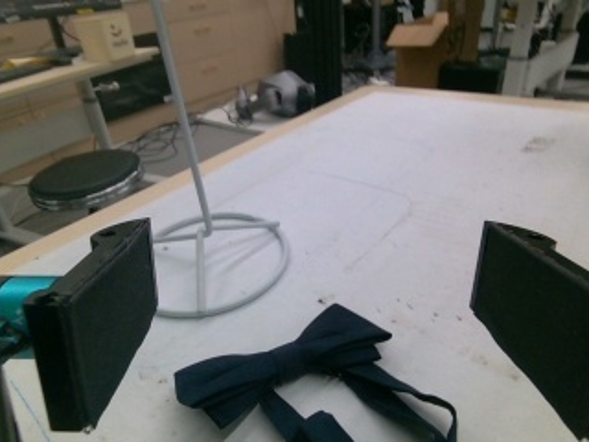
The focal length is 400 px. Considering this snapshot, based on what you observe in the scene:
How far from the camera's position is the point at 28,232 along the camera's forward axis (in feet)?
5.07

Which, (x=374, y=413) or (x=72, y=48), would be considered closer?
(x=374, y=413)

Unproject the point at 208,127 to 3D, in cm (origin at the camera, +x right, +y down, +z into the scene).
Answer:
(-58.1, -62.8, 267.6)

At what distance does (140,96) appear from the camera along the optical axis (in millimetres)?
2686

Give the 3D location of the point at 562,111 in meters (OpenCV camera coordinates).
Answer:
(0.360, -0.148, 0.553)

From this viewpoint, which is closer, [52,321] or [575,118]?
[52,321]

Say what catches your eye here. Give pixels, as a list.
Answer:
- bow tie [299, 363]

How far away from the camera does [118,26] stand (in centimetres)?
139.7

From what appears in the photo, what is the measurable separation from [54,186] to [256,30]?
2511mm

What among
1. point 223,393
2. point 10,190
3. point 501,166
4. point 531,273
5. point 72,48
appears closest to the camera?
point 531,273

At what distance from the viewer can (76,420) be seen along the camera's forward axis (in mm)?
65

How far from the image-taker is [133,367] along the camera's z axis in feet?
0.80

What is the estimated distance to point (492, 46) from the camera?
3460mm

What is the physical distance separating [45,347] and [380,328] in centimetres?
19.9

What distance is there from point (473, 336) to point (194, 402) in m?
0.17

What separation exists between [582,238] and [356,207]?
0.586 ft

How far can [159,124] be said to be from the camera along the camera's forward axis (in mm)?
2779

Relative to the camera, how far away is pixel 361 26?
3.47 metres
